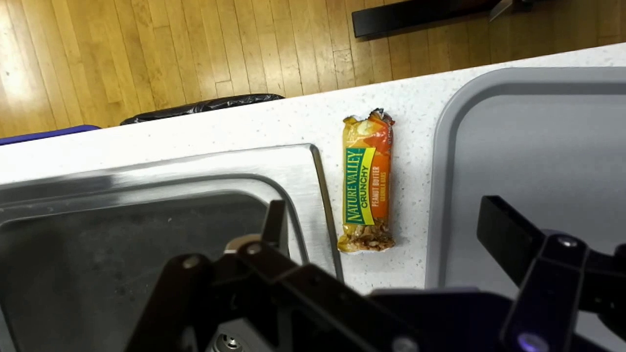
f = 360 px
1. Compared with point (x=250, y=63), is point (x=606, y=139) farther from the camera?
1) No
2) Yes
1) No
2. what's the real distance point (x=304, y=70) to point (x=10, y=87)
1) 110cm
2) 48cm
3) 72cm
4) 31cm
1) 110cm
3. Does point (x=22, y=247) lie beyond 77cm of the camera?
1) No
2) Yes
1) No
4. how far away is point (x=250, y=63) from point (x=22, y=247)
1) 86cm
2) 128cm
1) 86cm
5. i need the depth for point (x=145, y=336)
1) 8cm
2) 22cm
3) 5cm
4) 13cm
1) 8cm
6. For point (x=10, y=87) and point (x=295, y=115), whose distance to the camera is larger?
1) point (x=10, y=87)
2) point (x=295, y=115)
1) point (x=10, y=87)
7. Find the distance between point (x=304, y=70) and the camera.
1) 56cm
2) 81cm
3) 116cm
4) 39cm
3) 116cm
